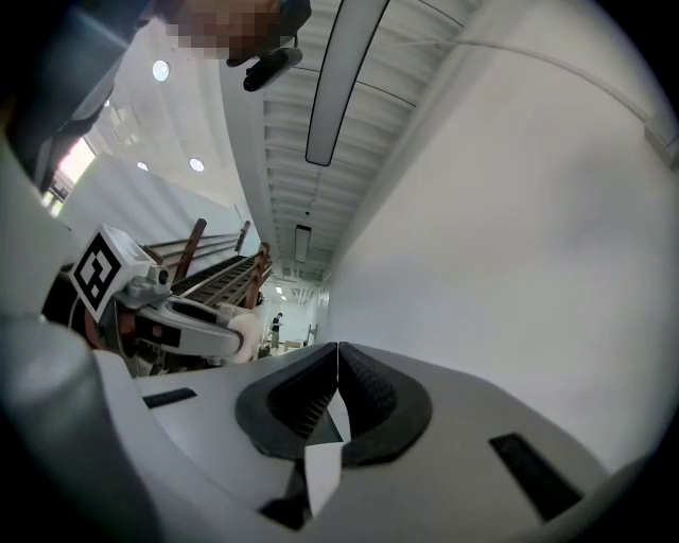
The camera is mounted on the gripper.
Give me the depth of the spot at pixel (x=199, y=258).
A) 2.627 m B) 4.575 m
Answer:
A
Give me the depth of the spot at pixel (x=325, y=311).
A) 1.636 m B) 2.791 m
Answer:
B
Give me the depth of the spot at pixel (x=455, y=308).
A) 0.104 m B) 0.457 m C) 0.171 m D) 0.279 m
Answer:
B
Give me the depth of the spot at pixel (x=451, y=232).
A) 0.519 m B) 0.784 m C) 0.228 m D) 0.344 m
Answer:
A
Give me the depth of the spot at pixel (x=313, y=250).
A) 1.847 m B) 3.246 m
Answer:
B
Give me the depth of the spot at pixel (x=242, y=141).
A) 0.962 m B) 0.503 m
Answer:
A
